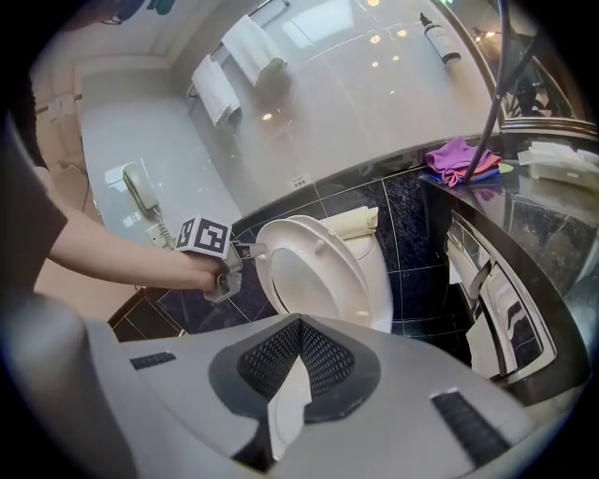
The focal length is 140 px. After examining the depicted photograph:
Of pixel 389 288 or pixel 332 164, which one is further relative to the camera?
pixel 389 288

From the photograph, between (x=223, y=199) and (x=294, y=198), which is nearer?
(x=294, y=198)

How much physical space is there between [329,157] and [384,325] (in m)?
0.62

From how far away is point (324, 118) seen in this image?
0.36m

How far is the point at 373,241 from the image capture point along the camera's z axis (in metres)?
0.44

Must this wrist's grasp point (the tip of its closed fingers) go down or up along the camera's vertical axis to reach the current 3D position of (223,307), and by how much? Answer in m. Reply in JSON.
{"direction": "down", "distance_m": 0.241}

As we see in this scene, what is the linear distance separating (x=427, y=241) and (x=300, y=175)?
0.55 m

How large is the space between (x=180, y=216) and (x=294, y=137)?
0.55 m

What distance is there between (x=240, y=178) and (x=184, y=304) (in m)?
0.61

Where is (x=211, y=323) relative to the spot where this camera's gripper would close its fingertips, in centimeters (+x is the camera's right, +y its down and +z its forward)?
(-38.0, 29.5, 40.6)

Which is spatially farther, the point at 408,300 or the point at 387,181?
the point at 408,300

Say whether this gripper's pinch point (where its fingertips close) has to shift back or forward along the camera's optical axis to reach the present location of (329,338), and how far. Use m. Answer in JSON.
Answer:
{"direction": "back", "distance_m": 0.033}

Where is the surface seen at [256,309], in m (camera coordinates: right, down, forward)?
(-0.240, 0.361, 0.722)

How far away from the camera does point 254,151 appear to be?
1.683ft

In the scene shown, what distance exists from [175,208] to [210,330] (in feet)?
1.79

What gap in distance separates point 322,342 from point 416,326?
934 mm

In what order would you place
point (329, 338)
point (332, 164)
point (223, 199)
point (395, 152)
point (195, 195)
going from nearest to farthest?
point (329, 338) → point (395, 152) → point (332, 164) → point (195, 195) → point (223, 199)

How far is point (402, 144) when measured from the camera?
1.037ft

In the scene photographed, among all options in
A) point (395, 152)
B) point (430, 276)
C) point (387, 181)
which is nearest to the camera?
point (395, 152)

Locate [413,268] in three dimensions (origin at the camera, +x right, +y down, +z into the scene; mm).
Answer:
(484, 108, 509)

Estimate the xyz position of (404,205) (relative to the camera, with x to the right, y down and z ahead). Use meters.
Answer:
(0.355, -0.131, 0.409)

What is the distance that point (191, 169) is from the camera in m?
0.54

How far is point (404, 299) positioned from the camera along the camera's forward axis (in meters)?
0.61

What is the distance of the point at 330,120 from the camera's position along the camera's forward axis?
0.36 m

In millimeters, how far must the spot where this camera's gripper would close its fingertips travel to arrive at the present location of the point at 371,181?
471

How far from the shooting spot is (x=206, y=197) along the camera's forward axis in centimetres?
59.5

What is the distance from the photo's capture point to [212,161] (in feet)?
2.04
